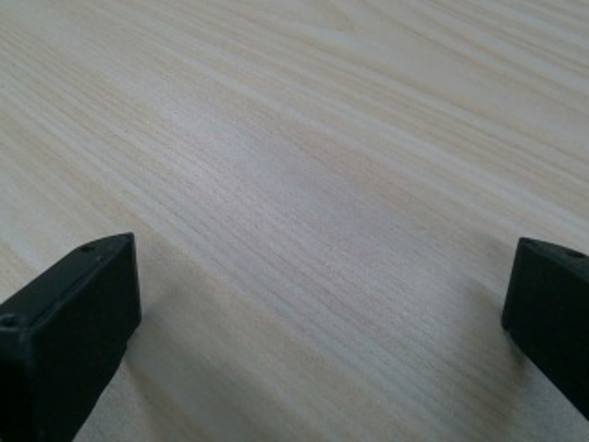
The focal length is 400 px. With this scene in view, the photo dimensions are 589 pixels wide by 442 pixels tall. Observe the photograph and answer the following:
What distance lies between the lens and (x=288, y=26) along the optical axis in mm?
149

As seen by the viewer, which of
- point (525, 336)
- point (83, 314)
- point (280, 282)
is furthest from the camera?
point (280, 282)

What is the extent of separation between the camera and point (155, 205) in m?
0.114

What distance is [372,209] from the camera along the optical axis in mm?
115

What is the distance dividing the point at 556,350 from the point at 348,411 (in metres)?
0.044

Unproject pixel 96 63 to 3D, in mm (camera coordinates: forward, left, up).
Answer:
(138, 70, 56)

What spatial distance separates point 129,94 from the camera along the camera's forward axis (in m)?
0.132

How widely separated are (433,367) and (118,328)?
0.072 metres

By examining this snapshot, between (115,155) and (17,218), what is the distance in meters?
0.032

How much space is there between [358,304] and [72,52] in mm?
132

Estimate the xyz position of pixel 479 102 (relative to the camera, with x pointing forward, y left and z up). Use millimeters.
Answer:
(134, -61, 39)

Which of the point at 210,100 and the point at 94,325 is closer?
the point at 94,325

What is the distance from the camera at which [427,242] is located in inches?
4.36

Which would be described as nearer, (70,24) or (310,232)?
(310,232)

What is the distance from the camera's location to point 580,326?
7.1cm

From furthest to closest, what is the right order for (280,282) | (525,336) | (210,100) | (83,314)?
(210,100) > (280,282) > (525,336) > (83,314)

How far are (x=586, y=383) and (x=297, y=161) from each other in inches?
3.35

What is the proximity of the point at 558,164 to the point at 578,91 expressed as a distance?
3.4 cm

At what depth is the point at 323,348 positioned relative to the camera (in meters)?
0.097

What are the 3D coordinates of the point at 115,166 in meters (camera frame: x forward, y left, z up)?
(0.119, 0.055, 0.016)

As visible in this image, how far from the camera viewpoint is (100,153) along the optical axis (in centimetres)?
12.1

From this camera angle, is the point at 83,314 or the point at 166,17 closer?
the point at 83,314

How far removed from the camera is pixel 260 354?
0.096 meters
